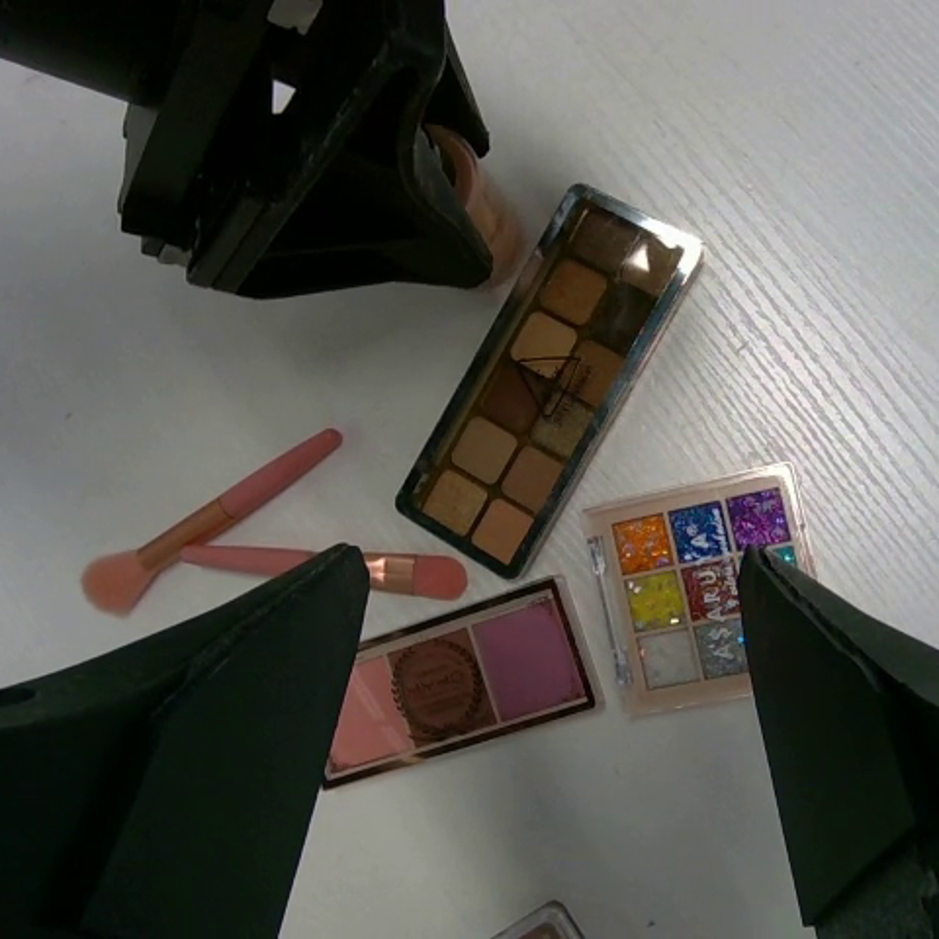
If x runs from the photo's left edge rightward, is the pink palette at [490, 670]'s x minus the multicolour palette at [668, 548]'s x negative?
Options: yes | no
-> yes
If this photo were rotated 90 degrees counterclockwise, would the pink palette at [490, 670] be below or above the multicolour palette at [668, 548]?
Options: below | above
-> below
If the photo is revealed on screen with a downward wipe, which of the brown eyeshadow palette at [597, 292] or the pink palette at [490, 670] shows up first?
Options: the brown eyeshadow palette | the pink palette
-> the brown eyeshadow palette
